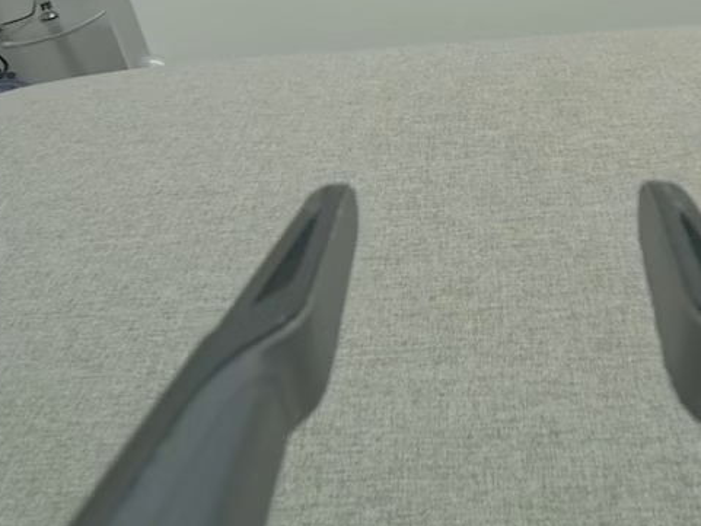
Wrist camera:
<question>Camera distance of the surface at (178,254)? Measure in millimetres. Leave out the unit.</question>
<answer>291</answer>
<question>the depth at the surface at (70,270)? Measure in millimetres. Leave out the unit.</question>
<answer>298</answer>
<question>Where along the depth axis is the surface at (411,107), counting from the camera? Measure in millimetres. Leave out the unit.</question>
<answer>343</answer>
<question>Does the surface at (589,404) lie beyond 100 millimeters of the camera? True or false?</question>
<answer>true</answer>
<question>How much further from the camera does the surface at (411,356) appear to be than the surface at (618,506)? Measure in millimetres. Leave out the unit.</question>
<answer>47</answer>
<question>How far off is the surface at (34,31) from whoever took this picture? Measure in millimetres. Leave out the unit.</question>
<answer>1526</answer>
